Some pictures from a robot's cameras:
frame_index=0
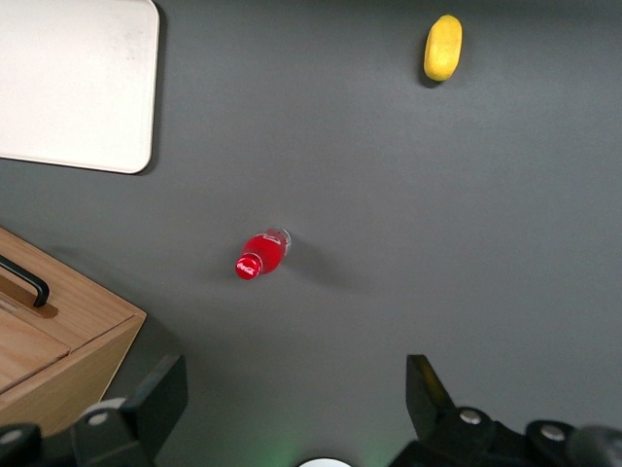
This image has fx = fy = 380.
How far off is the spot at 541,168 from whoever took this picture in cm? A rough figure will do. roughly 58 cm
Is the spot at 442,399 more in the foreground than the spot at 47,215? yep
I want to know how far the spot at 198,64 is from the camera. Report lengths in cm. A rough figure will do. roughly 58 cm
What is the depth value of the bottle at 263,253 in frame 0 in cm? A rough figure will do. roughly 47 cm
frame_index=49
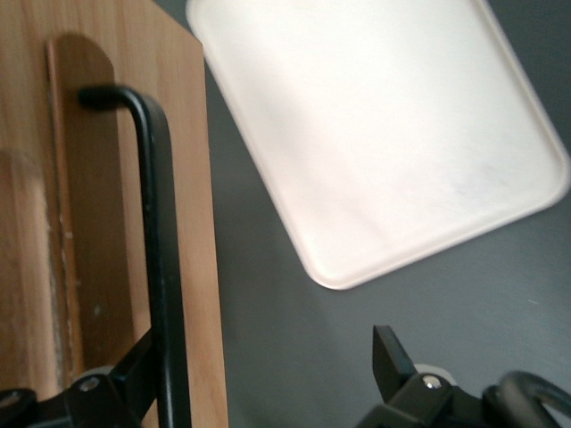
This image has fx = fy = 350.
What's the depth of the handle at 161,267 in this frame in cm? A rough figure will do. roughly 12 cm
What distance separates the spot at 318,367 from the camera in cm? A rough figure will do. roughly 40 cm
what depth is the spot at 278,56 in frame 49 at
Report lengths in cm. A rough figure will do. roughly 39 cm
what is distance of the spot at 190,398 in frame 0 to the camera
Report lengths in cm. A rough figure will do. roughly 65 cm
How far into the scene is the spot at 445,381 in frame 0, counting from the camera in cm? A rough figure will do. roughly 63 cm
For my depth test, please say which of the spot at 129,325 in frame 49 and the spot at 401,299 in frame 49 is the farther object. the spot at 401,299 in frame 49
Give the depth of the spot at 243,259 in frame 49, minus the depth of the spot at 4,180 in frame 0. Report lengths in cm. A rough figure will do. -20 cm
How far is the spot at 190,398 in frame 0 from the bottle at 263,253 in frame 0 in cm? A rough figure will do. roughly 36 cm
